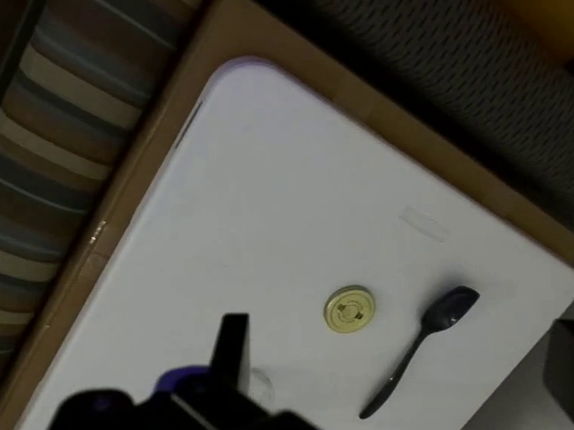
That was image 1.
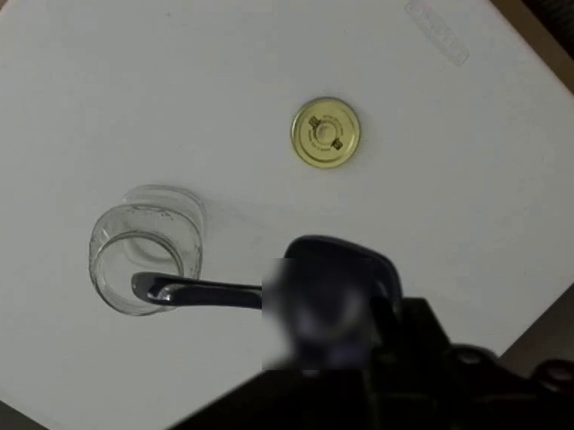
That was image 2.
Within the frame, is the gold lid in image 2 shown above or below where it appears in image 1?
above
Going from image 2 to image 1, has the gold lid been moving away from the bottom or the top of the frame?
the top
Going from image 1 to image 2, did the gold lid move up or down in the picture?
up
